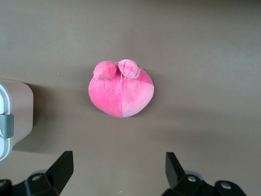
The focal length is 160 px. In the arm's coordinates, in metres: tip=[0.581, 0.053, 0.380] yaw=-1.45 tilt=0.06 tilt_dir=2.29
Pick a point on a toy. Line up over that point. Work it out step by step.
Toy: pixel (121, 90)
Where the gripper would land: (131, 106)
Error right in the image ≈ -0.023 m
Error up in the image ≈ 0.045 m
Image right, in the arm's axes = (cos(yaw), sin(yaw)) = (cos(-1.45), sin(-1.45)) = (0.121, -0.993)
Image up, in the arm's axes = (-sin(yaw), cos(yaw)) = (0.993, 0.121)
Move = error right × image right + error up × image up = -0.023 × (0.121, -0.993) + 0.045 × (0.993, 0.121) = (0.042, 0.028) m
New position = tip + move = (0.581, 0.053) + (0.042, 0.028) = (0.623, 0.081) m
Distance to move = √(0.042² + 0.028²) = 0.050 m
Lined up before moving (within 0.02 m)? 0.050 ≥ 0.02, so no
